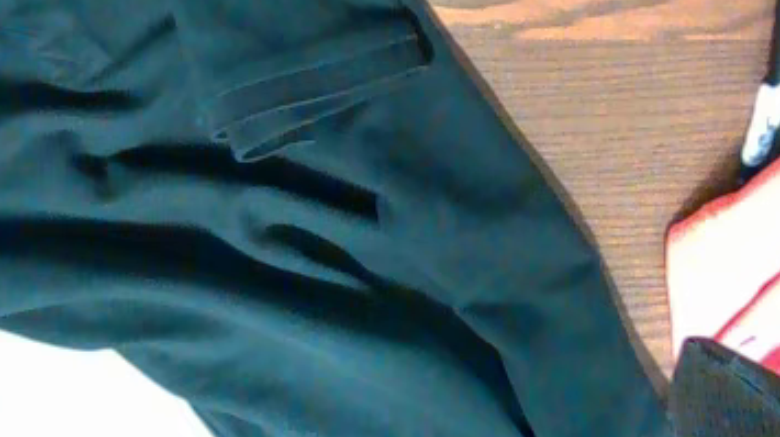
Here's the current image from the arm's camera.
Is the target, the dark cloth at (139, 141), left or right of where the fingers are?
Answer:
left
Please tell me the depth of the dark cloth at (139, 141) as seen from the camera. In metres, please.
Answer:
~0.34 metres
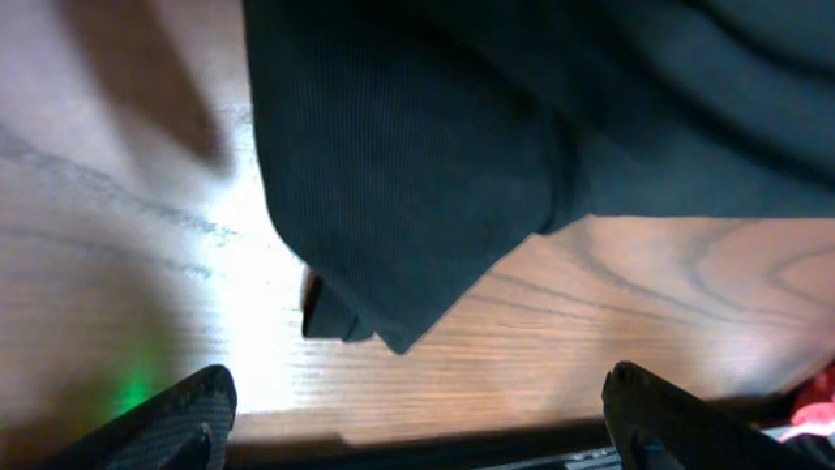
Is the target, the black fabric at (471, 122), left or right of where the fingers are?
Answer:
right
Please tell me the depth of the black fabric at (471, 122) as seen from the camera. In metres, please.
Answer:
~0.12 metres
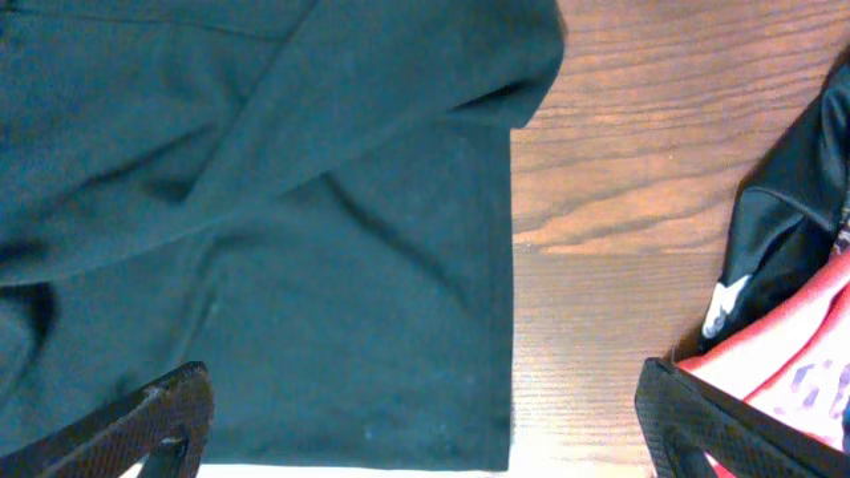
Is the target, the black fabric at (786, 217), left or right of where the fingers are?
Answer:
right
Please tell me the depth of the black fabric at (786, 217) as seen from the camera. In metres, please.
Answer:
~0.26 metres
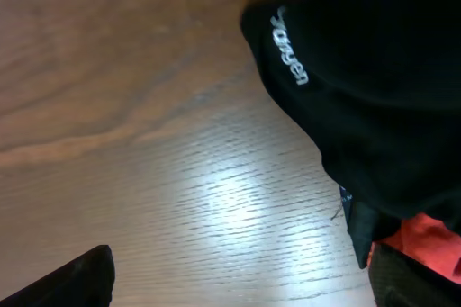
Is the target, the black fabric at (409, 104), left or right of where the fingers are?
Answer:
right
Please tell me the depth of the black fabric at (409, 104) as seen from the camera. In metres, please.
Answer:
~0.14 metres
